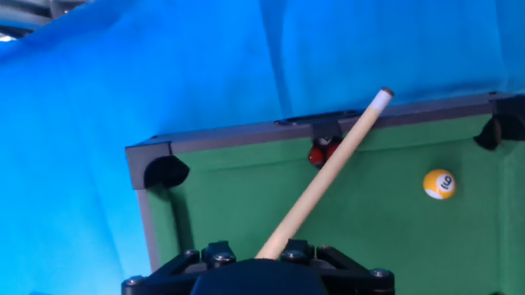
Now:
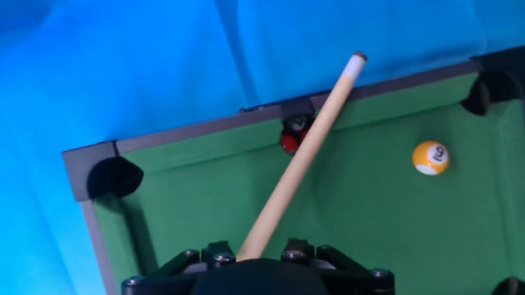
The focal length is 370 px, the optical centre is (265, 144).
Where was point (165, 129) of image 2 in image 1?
[208, 129]
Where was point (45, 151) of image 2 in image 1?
[104, 138]
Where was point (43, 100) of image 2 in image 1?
[106, 95]
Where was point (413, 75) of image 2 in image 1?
[433, 111]
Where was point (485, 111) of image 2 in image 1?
[496, 146]
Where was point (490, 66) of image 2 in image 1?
[503, 110]
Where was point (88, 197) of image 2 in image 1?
[143, 187]
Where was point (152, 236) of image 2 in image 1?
[191, 223]
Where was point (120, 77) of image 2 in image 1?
[173, 81]
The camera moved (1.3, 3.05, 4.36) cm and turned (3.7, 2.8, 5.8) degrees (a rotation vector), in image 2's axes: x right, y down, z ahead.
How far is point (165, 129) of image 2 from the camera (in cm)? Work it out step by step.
Match in image 1: (208, 129)
Lens distortion: small
Without the rotation = (208, 129) rotated by (-3.7, -2.8, -5.8) degrees = (189, 160)
Disparity in y = 160 − 129 = 31 px
Pixels from centre = 160 − 144 = 16 px
Depth = (focal length × move down − pixels from centre × move ahead) ÷ disparity = (370 × 3.05 − 16 × 4.36) ÷ 31 = (1128.5 − 69.76) ÷ 31 = 1058.74 ÷ 31 = 34.2 cm
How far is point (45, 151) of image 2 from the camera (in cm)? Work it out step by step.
Match in image 1: (104, 138)
Lens distortion: small
Without the rotation = (104, 138) rotated by (-3.7, -2.8, -5.8) degrees = (83, 180)
Disparity in x = 83 − 45 = 38 px
Pixels from centre = 83 − 265 = -182 px
Depth = (focal length × move right − pixels from centre × move ahead) ÷ disparity = (370 × 1.3 − (-182) × 4.36) ÷ 38 = (481 − (-793.52)) ÷ 38 = 1274.52 ÷ 38 = 33.5 cm
